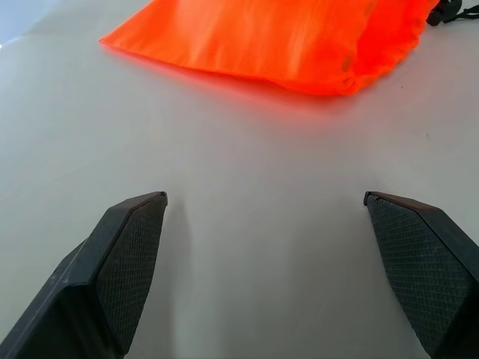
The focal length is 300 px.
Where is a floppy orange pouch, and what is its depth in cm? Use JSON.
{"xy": [311, 46], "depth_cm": 12.6}
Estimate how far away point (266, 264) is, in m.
0.10
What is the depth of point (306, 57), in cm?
12.8
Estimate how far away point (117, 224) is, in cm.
6.9
